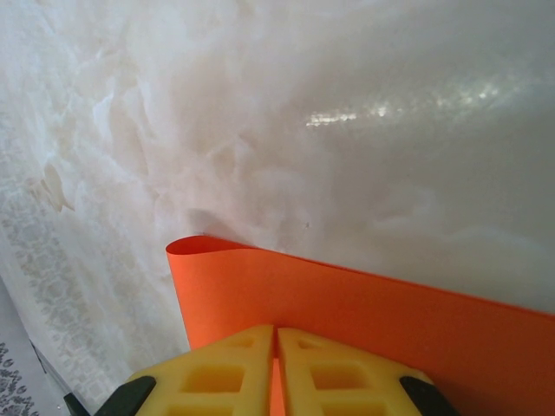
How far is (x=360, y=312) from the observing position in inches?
2.68

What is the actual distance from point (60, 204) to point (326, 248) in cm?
18.0

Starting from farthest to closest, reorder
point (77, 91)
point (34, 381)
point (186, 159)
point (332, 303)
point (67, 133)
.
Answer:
point (34, 381)
point (67, 133)
point (77, 91)
point (186, 159)
point (332, 303)

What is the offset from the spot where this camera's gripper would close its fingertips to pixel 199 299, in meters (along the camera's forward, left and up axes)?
(0.003, 0.023, 0.010)

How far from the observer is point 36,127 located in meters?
0.17

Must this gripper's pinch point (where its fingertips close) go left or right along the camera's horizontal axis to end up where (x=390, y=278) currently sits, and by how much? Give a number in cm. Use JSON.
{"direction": "right", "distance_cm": 2.0}

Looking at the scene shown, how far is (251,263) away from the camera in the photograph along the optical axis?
0.273 ft

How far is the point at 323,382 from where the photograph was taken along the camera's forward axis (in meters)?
0.07

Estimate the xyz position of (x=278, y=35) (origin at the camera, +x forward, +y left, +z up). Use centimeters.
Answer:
(6.0, 0.0, 3.1)

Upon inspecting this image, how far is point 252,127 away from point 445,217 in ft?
0.14

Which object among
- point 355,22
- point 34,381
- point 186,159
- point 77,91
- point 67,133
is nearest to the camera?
point 355,22

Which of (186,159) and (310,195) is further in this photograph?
(186,159)

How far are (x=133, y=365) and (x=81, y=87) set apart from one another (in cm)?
15.9

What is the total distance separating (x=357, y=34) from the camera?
51 millimetres

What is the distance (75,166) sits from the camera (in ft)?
0.50

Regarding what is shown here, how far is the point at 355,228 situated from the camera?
62mm

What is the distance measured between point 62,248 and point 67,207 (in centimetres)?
5.4

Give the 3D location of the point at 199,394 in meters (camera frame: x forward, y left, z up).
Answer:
(0.058, 0.013, -0.031)

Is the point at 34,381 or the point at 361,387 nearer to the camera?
the point at 361,387

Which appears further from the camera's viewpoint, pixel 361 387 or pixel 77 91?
pixel 77 91

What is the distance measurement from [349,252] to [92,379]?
348 millimetres

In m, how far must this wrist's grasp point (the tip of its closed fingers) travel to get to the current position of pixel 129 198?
0.07

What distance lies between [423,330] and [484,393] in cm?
1.4

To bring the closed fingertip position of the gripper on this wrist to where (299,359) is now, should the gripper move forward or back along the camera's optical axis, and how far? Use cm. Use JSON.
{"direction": "back", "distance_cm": 2.3}

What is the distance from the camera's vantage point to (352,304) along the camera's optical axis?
0.07 m

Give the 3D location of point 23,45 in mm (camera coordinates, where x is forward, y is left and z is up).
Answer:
(145, 109, 71)

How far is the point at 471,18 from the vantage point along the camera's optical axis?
4.1 cm
